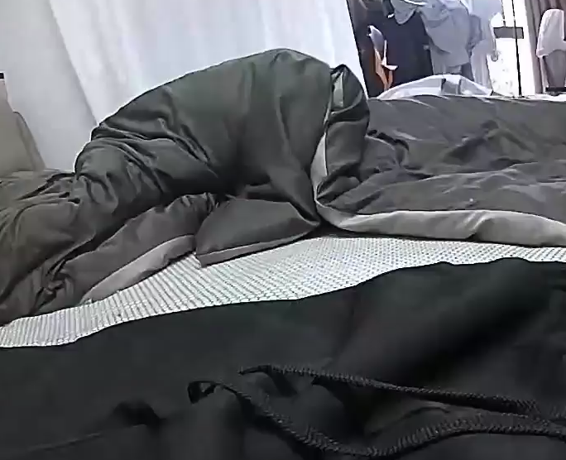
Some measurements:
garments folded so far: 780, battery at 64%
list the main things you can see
comforter, black garment with cord, light textured mat or sheet, white curtain, hanging clothes

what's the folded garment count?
780 garments

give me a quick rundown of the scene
Looks like a bedroom seen from low over a bed, with a rumpled dark gray comforter on a light textured surface. Black fabric with a cord lies across the front. White curtains and some hanging clothes are in the background.

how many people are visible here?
none

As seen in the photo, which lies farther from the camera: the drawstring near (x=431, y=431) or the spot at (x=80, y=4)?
the spot at (x=80, y=4)

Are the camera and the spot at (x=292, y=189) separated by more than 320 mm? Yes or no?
yes

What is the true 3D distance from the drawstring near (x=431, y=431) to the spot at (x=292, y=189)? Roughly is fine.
about 604 mm

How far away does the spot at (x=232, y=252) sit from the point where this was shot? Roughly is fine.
about 727 mm

